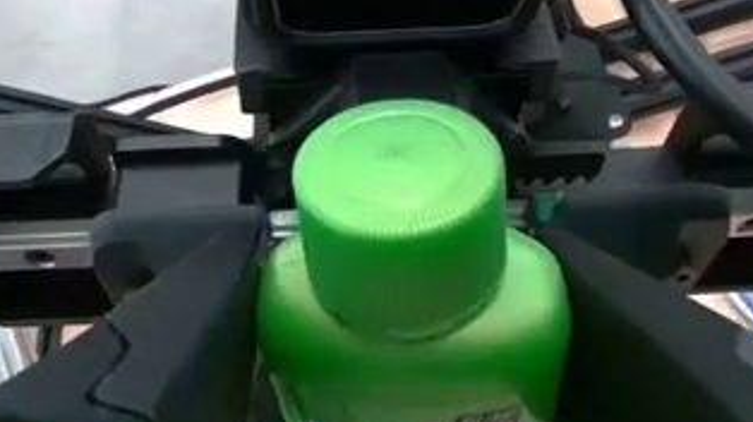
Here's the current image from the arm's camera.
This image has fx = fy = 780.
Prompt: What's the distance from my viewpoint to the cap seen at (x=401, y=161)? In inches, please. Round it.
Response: 3 inches

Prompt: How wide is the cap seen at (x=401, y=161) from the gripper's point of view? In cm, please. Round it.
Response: 2 centimetres

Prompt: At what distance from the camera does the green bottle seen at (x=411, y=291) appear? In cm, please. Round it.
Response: 8 centimetres

